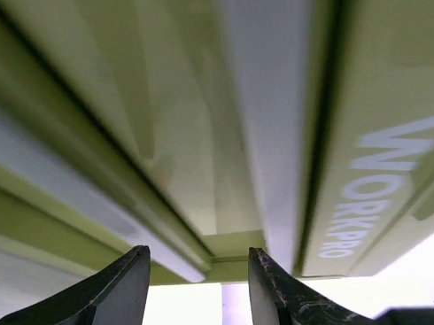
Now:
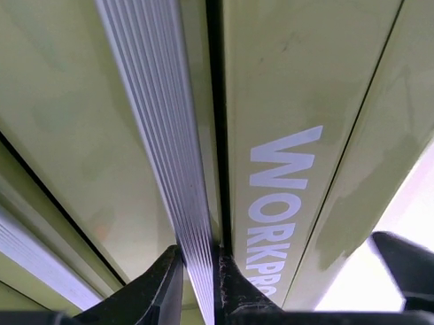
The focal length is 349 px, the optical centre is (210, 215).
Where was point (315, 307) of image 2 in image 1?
[383, 264]
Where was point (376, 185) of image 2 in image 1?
out of view
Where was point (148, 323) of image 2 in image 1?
on the gripper
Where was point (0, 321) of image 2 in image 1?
on the gripper
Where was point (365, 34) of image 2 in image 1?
out of view
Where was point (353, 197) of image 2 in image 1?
out of view
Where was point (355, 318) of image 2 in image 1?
on the gripper
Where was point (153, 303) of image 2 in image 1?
on the gripper
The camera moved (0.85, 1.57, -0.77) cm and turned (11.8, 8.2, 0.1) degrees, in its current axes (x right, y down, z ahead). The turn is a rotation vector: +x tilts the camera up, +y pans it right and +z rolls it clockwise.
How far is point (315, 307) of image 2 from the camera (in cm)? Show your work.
In image 1: (383, 264)
Lens distortion: small
With the camera's turn undone = (383, 264) rotated by (-11.8, -8.2, -0.1) degrees = (331, 335)
Shift in y = 335 − 307 = 28 px
Pixels from centre = 335 − 215 = 120 px
Depth = (focal length × move down − pixels from centre × move ahead) ÷ shift = (349 × 1.57 − 120 × (-0.77)) ÷ 28 = (547.93 − (-92.4)) ÷ 28 = 640.33 ÷ 28 = 22.9 cm
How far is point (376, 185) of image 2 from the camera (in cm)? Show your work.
In image 1: out of view, so can't triangulate
Depth by eye ≈ 11.1 cm
